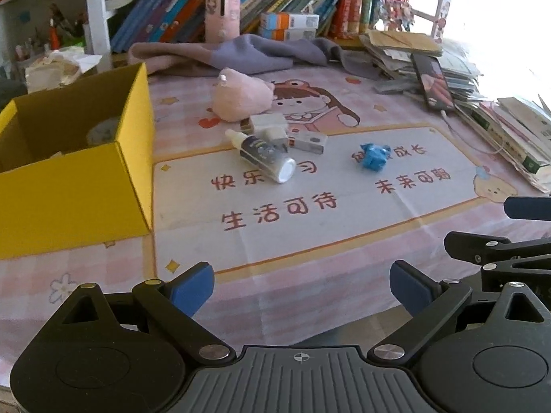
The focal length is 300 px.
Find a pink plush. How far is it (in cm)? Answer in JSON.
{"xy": [240, 96], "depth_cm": 41.9}
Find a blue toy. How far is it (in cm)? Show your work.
Position in the image: (376, 156)
Opposite edges: (373, 170), (376, 144)
Span in the image = sqrt((376 - 373)**2 + (170 - 144)**2) = 26 px
True span ~ 3.7 cm
Depth = focal length * true span / span in the image = 300 * 3.7 / 26 = 42.7 cm
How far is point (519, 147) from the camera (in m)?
0.466
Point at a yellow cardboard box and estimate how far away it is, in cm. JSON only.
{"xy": [85, 195], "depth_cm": 22.0}
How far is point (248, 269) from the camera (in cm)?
27.5
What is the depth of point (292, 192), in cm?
35.7
